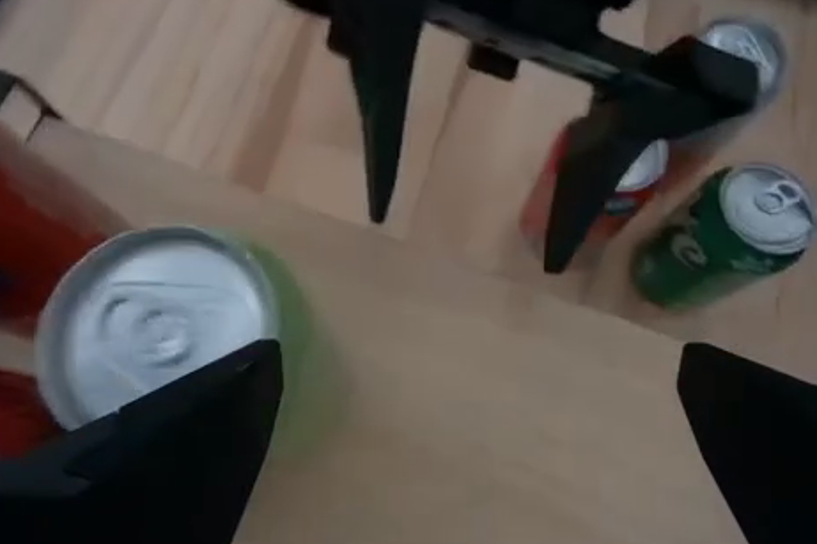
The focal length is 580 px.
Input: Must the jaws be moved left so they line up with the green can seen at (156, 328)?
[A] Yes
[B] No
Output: [A] Yes
